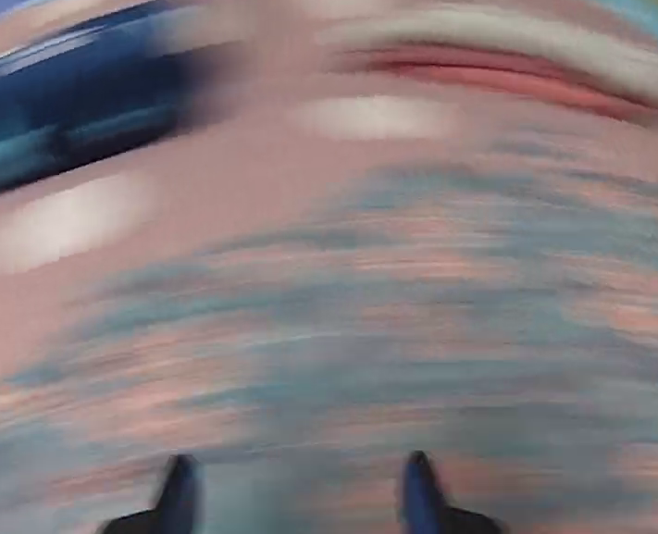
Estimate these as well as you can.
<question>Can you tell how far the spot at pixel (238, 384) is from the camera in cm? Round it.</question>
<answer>22 cm</answer>
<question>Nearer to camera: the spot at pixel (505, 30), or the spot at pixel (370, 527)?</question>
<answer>the spot at pixel (370, 527)</answer>
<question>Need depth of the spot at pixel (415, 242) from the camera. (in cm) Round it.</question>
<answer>28 cm</answer>
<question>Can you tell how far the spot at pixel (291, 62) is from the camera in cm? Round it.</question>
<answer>56 cm</answer>
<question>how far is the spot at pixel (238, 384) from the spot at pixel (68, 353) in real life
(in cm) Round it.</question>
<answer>8 cm</answer>
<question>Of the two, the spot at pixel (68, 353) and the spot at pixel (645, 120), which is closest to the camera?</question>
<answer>the spot at pixel (68, 353)</answer>
